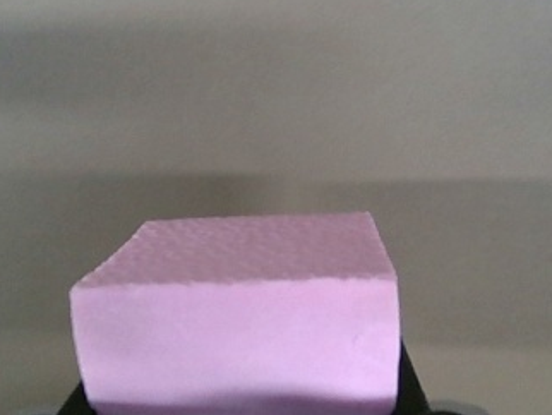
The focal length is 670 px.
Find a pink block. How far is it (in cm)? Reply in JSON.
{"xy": [237, 338], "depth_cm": 11.8}
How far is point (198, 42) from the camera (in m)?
0.238
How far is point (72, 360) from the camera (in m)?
0.270
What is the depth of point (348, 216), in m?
0.172
